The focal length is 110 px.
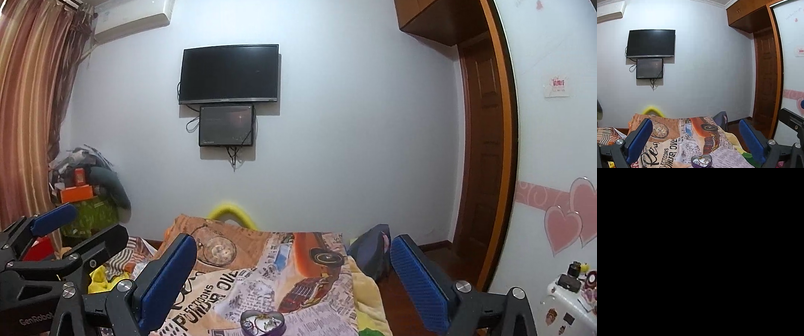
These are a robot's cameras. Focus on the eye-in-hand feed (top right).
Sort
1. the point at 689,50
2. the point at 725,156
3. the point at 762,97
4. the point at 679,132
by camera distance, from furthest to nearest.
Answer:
the point at 762,97, the point at 689,50, the point at 679,132, the point at 725,156

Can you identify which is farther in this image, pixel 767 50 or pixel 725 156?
pixel 767 50

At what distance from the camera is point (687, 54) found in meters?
1.625

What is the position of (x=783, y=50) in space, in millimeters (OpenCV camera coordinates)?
(1007, -420, 963)

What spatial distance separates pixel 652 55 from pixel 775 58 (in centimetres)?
208.4

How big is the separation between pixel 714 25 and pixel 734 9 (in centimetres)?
54.2

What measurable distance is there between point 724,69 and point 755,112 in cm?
120.2

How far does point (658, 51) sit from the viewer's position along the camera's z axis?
1.389m

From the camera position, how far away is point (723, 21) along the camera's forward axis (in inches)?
72.57

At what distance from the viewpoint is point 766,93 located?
1.824 meters

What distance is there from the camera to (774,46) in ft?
5.187

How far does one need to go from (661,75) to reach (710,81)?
0.802m

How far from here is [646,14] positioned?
132.2 cm

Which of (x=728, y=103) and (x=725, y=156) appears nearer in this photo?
(x=725, y=156)

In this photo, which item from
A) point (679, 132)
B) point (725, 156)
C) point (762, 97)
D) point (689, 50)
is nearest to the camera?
point (725, 156)

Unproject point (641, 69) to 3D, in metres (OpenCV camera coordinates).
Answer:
(-0.809, -0.206, 1.312)

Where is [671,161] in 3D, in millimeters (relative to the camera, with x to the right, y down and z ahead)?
(-131, 355, 379)

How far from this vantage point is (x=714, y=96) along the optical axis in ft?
6.041

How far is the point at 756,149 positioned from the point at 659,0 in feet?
7.084

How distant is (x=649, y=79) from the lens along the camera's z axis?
1429 mm

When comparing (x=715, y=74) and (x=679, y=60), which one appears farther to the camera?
(x=715, y=74)

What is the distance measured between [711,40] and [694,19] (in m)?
0.482

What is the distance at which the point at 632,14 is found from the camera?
1.219m
